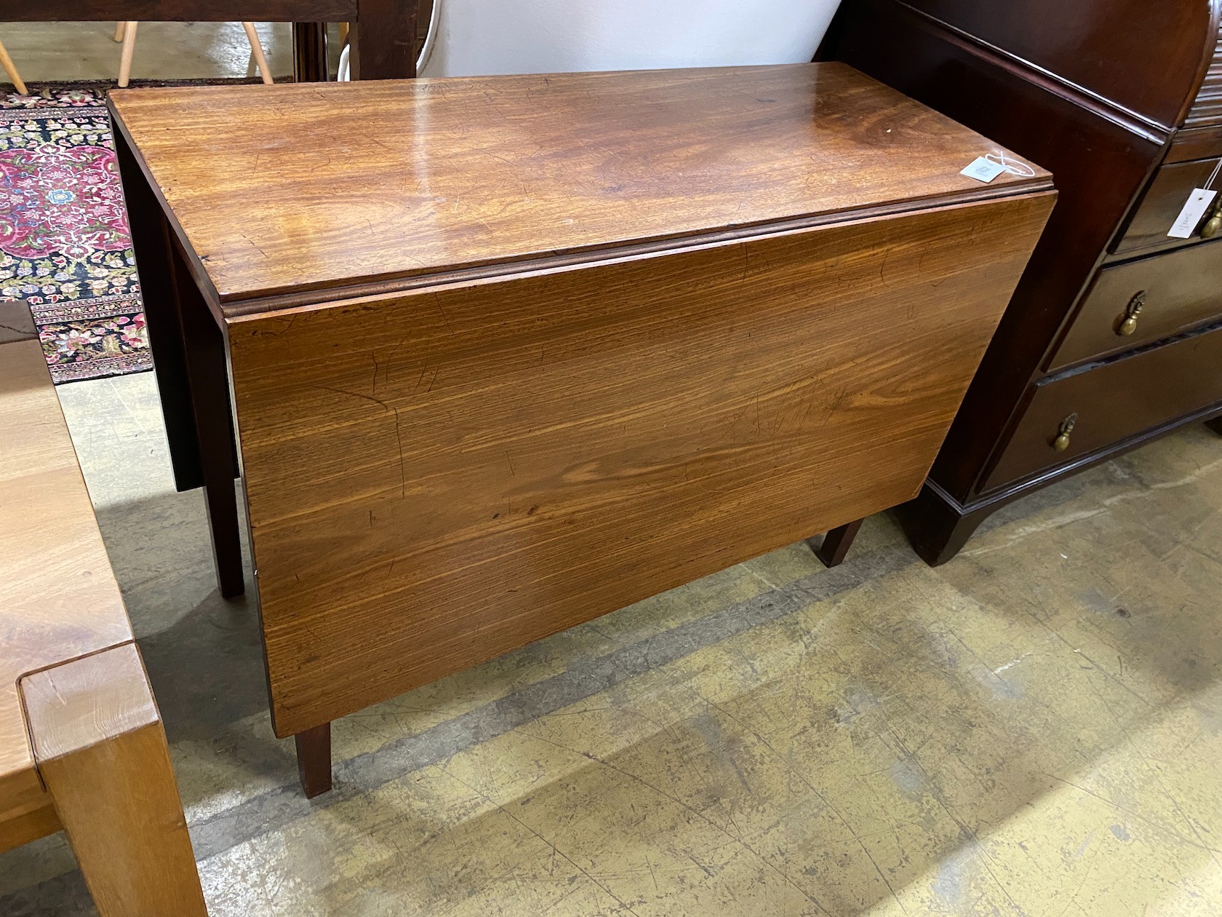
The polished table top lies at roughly 1.47 metres from the camera.
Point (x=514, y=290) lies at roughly 1.31 metres from the camera.
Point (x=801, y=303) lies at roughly 1.56 metres from the camera.
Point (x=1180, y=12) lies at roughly 1.67 metres from the camera.
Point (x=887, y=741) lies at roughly 1.95 metres from the camera.
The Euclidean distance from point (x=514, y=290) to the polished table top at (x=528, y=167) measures 0.24 metres.
